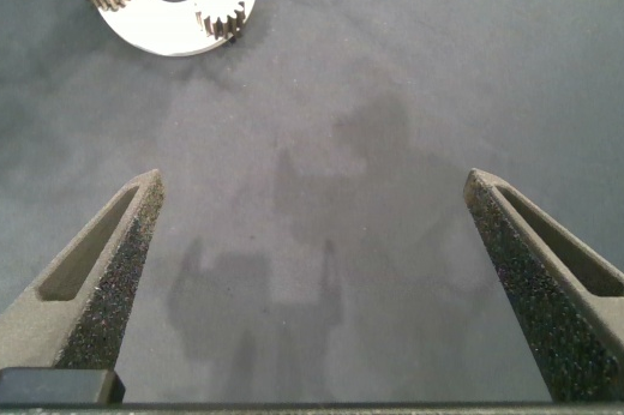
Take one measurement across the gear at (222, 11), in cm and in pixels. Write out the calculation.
Physical size ~ 3.9 cm
Edge pixels: (196, 11), (245, 11)
Size in pixels = 245 - 196 = 49 px
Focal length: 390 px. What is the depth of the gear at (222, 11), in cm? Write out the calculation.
Depth = focal length * physical size / size in pixels = 390 * 3.9 / 49 = 31.0 cm
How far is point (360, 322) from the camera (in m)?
0.309
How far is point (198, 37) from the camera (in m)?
0.320
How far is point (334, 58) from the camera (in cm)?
33.6
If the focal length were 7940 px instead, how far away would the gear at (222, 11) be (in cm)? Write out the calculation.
Depth = focal length * physical size / size in pixels = 7940 * 3.9 / 49 = 632.0 cm
